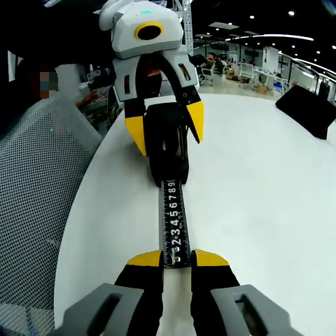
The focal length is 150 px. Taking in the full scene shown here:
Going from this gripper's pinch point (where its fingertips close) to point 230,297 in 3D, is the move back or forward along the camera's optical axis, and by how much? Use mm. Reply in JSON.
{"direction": "back", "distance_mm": 80}

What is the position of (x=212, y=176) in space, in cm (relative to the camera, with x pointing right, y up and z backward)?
(5.9, -1.0, -19.1)

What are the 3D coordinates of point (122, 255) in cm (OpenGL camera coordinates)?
(-4.8, -8.7, -12.5)

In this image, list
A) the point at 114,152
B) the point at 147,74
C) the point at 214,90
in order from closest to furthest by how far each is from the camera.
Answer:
the point at 147,74 → the point at 114,152 → the point at 214,90

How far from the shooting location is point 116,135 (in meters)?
0.312

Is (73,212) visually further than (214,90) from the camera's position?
No

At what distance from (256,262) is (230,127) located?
0.252 m

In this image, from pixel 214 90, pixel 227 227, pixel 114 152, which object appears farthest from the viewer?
pixel 214 90

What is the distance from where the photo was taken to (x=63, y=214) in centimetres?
17.9

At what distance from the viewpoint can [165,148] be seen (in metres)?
0.164

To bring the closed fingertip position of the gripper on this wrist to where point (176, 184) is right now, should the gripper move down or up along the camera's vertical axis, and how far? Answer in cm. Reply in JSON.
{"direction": "up", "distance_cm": 5.1}

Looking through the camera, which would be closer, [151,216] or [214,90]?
[151,216]

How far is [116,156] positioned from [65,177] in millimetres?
99

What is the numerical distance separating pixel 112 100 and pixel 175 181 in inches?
42.96

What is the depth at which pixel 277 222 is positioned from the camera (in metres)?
0.127

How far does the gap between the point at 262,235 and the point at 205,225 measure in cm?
6.4

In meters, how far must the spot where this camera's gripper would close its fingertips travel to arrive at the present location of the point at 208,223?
0.040

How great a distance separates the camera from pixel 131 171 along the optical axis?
0.711 ft

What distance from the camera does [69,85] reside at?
1.728m

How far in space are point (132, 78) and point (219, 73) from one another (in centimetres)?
495.3

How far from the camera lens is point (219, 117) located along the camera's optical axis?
0.322 metres

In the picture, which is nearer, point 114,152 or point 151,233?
point 151,233

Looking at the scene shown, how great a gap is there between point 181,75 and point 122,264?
0.212 metres

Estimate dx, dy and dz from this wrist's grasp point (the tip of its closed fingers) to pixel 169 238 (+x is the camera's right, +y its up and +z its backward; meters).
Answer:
(-0.011, 0.007, -0.001)

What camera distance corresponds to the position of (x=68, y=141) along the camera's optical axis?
0.764 ft

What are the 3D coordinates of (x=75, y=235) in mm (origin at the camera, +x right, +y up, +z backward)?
(-116, -80, -144)

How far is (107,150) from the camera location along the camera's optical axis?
27.2 centimetres
